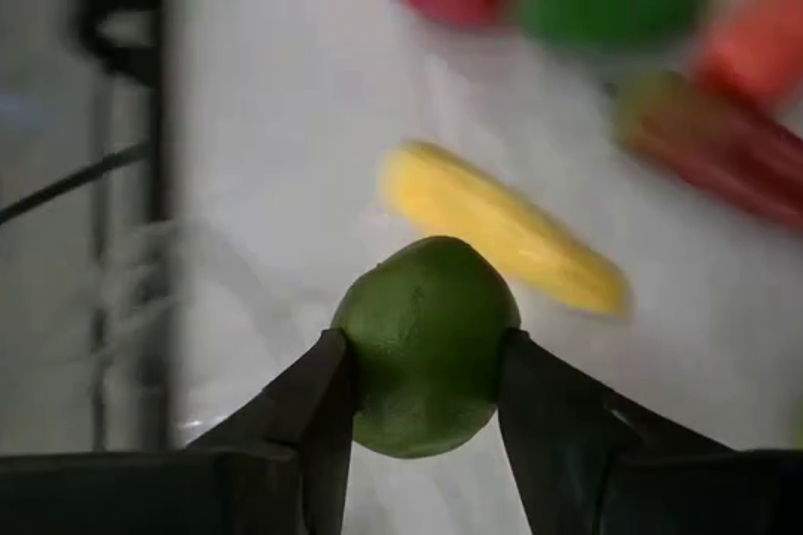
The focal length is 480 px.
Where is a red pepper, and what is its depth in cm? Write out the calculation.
Location: (705, 135)
Edge pixels: (723, 198), (763, 115)
Span in pixels = √((763 − 723)² + (198 − 115)²) = 92 px
True span ≈ 3.2 cm
Distance from the camera = focal length × true span / span in pixels = 480 × 3.2 / 92 = 16.7 cm
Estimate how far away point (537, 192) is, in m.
0.234
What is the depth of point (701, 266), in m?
0.199
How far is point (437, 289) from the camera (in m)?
0.104
